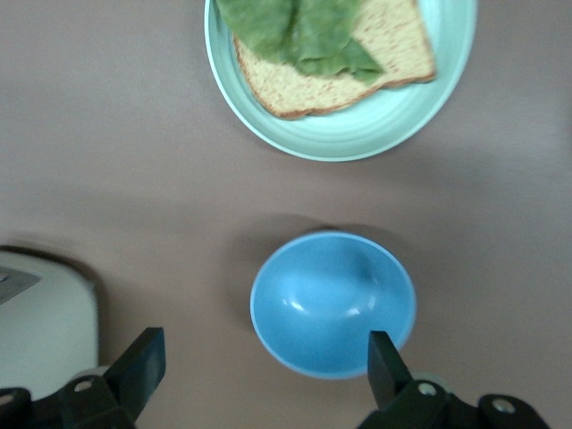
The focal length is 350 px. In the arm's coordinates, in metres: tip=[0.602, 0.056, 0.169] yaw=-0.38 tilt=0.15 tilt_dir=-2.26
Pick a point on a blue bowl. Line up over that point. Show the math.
Blue bowl: at (331, 288)
Spot straight below the gripper: (283, 254)
Gap right in the picture ≈ 0.042 m
Gap up in the picture ≈ -0.043 m
Picture right, in the arm's axes = (cos(yaw), sin(yaw)) = (cos(-0.38), sin(-0.38)) = (0.929, -0.371)
Picture up, in the arm's axes = (-sin(yaw), cos(yaw)) = (0.371, 0.929)
Move = gap right * picture right + gap up * picture up = 0.042 * (0.929, -0.371) + (-0.043) * (0.371, 0.929) = (0.023, -0.056) m
Target = tip + move = (0.602, 0.056) + (0.023, -0.056) = (0.625, 0.000) m
Length of the move = sqrt(0.023^2 + (-0.056)^2) = 0.061 m
Lined up to begin with (within 0.02 m)? 0.061 >= 0.02, so no
